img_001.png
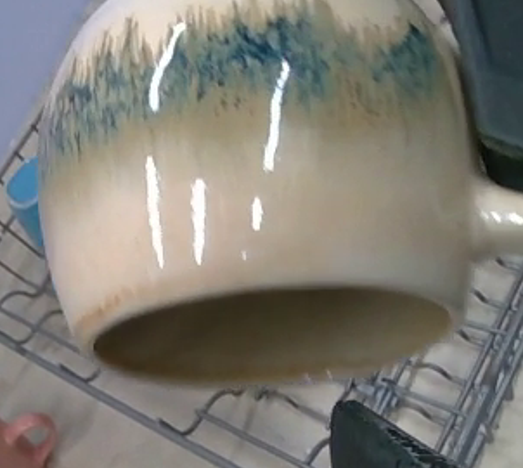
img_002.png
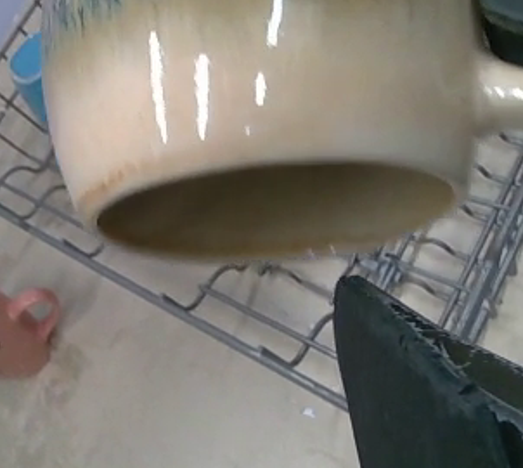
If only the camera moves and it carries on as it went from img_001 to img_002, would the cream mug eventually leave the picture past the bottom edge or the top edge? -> the top edge
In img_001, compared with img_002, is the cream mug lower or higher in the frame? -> lower
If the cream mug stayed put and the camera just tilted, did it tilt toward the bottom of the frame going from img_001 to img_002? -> yes
